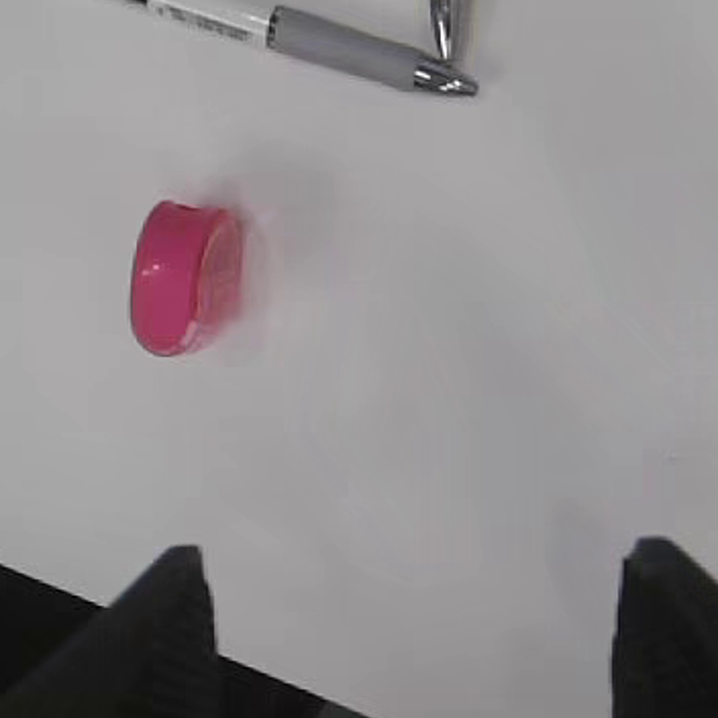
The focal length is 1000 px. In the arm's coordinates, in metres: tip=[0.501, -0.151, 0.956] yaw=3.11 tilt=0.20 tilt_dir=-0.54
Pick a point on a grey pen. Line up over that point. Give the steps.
Grey pen: pixel (200, 3)
Going straight down, the gripper lands at: (502, 258)
Gap right in the image ≈ -0.081 m
Gap up in the image ≈ 0.067 m
Image right, in the arm's axes = (cos(yaw), sin(yaw)) = (cos(3.11), sin(3.11)) = (-1.000, 0.032)
Image up, in the arm's axes = (-sin(yaw), cos(yaw)) = (-0.032, -1.000)
Move = gap right · image right + gap up · image up = -0.081 · (-1.000, 0.032) + 0.067 · (-0.032, -1.000) = (0.079, -0.070) m
Goal = tip + move = (0.501, -0.151) + (0.079, -0.070) = (0.580, -0.221) m
Length of the move = √(0.079² + (-0.070)²) = 0.106 m
Lined up before moving (within 0.02 m)? 0.106 ≥ 0.02, so no
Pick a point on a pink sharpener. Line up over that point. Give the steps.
Pink sharpener: pixel (184, 278)
Going straight down, the gripper lands at: (502, 258)
Gap right in the image ≈ -0.080 m
Gap up in the image ≈ -0.001 m
Image right, in the arm's axes = (cos(yaw), sin(yaw)) = (cos(3.11), sin(3.11)) = (-1.000, 0.032)
Image up, in the arm's axes = (-sin(yaw), cos(yaw)) = (-0.032, -1.000)
Move = gap right · image right + gap up · image up = -0.080 · (-1.000, 0.032) + (-0.001) · (-0.032, -1.000) = (0.080, -0.002) m
Goal = tip + move = (0.501, -0.151) + (0.080, -0.002) = (0.581, -0.153) m
Length of the move = √(0.080² + (-0.002)²) = 0.080 m
Lined up before moving (within 0.02 m)? 0.080 ≥ 0.02, so no
